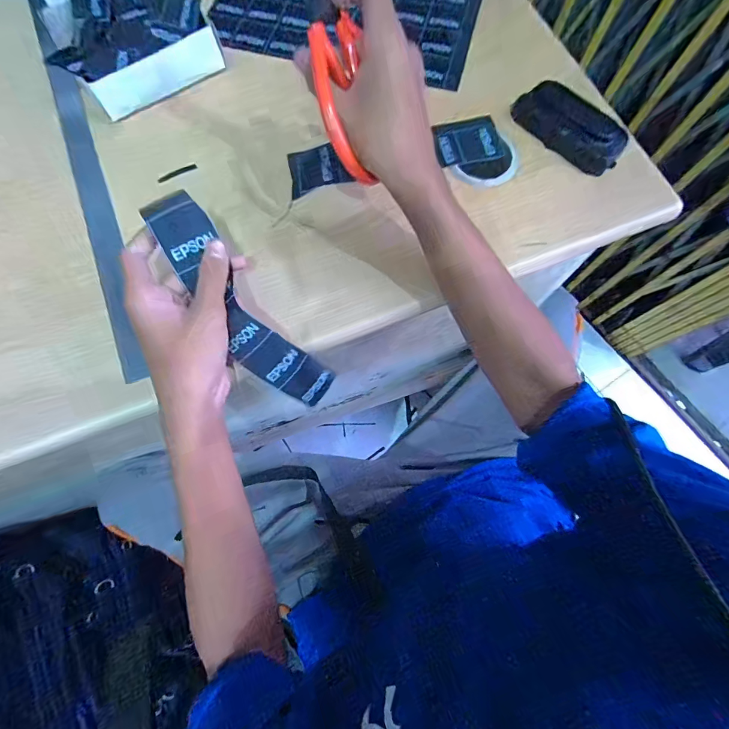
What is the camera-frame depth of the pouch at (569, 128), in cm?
36.0
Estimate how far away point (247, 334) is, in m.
0.268
